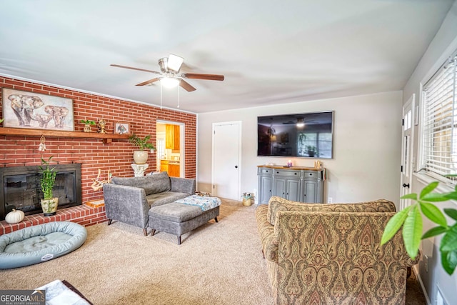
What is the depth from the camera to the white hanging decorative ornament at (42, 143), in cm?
322.4
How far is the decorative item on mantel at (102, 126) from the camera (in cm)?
385.5
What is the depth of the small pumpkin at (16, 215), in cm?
281.1
